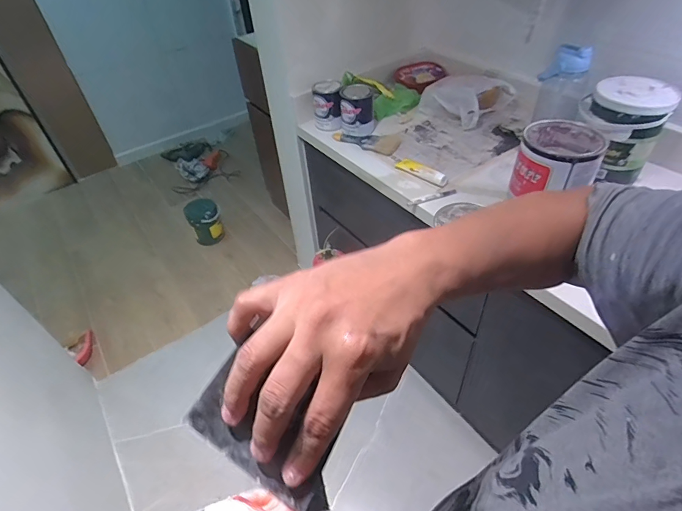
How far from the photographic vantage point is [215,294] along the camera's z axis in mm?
2194

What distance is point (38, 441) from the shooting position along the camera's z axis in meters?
1.06

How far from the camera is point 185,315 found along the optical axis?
6.904ft

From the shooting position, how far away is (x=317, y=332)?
0.23m

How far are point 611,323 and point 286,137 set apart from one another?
4.771 feet

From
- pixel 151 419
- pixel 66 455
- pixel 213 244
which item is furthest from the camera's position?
pixel 213 244

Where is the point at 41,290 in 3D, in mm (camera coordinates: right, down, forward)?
(-1656, 194, 2253)

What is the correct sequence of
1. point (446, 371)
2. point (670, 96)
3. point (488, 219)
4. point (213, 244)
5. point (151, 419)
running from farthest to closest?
1. point (213, 244)
2. point (151, 419)
3. point (446, 371)
4. point (670, 96)
5. point (488, 219)

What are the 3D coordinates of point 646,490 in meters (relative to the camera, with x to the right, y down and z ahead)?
(0.169, 0.130, 0.226)

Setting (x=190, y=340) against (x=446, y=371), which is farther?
(x=190, y=340)

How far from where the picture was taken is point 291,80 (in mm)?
1393

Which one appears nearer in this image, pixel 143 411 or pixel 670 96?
pixel 670 96

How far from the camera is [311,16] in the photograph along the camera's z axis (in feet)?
5.39

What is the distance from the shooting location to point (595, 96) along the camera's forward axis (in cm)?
101.3

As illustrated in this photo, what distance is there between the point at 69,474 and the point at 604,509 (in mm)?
1321

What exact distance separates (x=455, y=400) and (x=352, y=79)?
49.15 inches

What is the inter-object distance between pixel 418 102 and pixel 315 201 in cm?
56.2

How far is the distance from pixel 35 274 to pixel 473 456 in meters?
2.52

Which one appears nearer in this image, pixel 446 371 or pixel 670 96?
pixel 670 96

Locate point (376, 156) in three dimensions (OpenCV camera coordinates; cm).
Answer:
(11.2, -31.2, 128.1)

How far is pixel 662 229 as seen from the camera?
0.30 m

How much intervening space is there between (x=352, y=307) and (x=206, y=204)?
2.37 meters

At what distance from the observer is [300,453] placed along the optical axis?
9.30 inches
